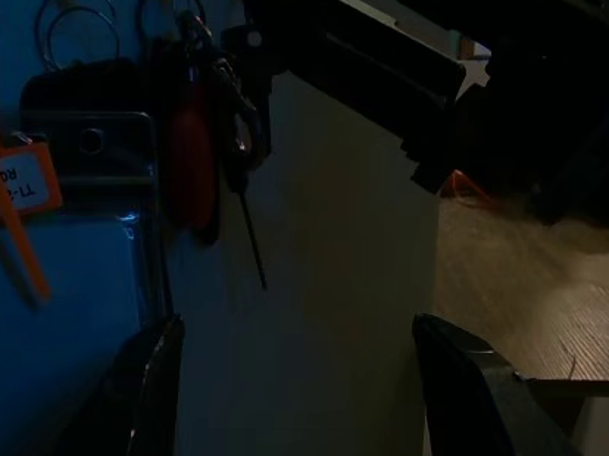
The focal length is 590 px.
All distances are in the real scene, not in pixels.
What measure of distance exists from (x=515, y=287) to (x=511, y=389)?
53.2cm

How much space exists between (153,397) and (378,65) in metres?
0.130

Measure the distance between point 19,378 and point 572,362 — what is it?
1.473 feet

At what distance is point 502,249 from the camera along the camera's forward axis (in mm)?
683

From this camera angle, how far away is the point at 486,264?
2.097 ft

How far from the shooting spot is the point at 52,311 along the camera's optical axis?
99 mm

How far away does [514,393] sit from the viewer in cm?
8.2

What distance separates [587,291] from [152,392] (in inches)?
22.66

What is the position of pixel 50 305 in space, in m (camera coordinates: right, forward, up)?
(-0.045, 0.099, -0.014)

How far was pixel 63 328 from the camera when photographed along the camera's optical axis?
9.9 centimetres

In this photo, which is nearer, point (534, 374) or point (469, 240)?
point (534, 374)

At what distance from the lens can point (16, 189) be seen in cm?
10.1

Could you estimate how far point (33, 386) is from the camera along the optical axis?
9.5 cm

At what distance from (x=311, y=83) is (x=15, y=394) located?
0.422 feet

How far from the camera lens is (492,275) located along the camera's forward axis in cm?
60.9

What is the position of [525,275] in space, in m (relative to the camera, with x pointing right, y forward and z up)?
(0.225, 0.611, -0.050)

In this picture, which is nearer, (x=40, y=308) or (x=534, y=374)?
(x=40, y=308)

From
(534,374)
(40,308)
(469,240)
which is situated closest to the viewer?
(40,308)

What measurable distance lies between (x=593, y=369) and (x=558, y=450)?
423 mm

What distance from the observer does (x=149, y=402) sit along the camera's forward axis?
0.081 meters

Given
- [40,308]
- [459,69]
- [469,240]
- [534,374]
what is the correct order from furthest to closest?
[469,240] > [534,374] > [459,69] > [40,308]

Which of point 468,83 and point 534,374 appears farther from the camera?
point 534,374

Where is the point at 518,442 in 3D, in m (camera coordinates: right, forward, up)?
(0.027, 0.074, -0.027)
